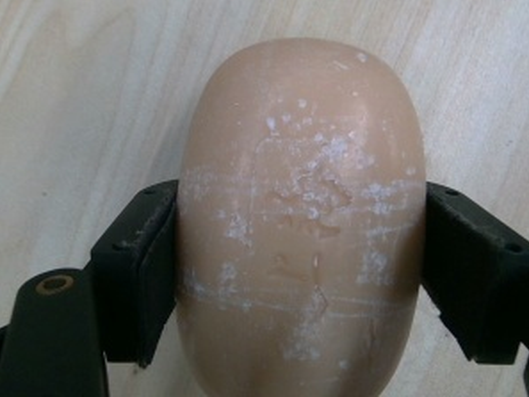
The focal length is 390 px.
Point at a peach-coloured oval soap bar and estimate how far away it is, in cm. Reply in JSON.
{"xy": [301, 194], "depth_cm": 7.3}
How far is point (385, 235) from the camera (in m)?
0.077
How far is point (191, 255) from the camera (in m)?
0.080
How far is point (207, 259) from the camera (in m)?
0.077
